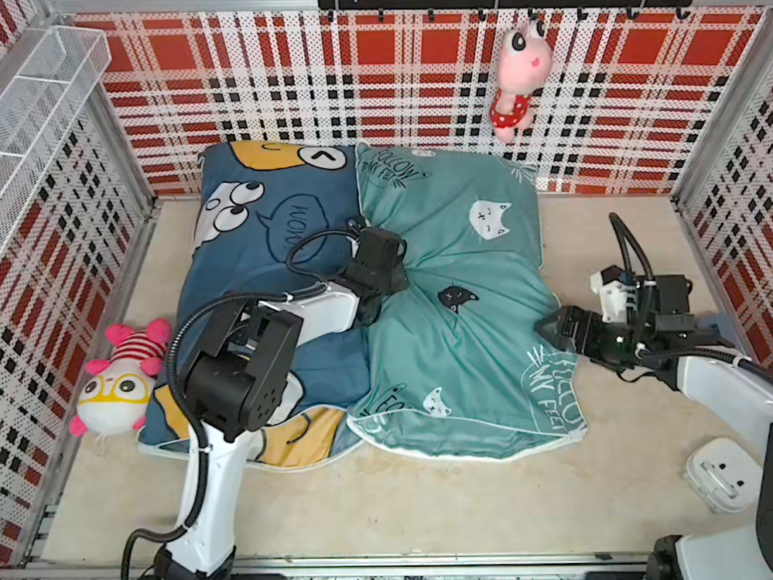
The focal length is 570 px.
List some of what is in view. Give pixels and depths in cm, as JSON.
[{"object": "green cat pillowcase pillow", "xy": [463, 362], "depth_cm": 90.8}, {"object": "blue cartoon pillowcase pillow", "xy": [270, 217], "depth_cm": 99.6}]
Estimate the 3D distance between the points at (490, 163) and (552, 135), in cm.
13.6
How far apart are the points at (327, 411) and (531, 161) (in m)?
0.694
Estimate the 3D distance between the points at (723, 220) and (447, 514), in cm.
79.9
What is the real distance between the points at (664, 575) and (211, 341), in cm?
58.8
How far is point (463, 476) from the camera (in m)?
0.864
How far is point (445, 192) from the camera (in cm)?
111.5
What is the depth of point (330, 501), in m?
0.843
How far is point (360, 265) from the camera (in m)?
0.842
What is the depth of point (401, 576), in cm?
78.0
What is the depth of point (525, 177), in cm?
118.3
